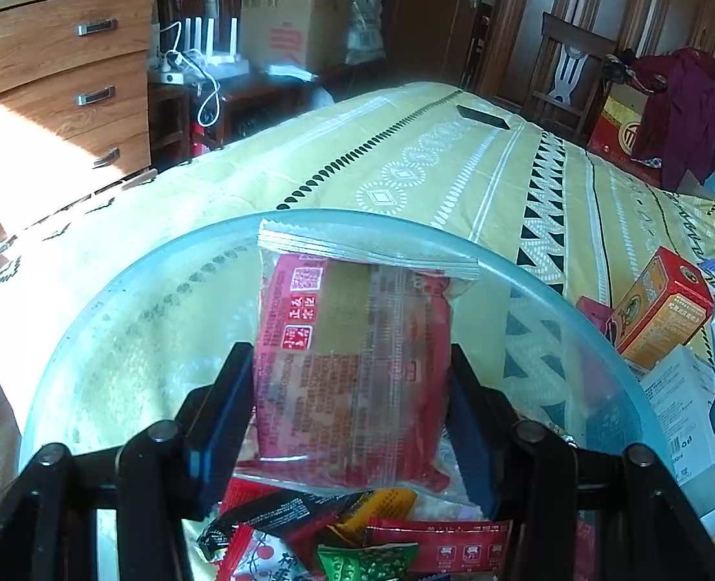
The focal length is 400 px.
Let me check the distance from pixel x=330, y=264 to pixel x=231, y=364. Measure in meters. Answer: Around 0.040 m
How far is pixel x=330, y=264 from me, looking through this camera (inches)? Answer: Around 4.5 in
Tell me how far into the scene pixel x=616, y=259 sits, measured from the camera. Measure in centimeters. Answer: Around 60.2 cm
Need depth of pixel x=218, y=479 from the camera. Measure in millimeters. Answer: Around 74 mm
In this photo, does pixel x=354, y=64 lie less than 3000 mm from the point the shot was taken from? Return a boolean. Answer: True
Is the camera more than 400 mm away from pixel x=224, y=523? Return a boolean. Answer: False
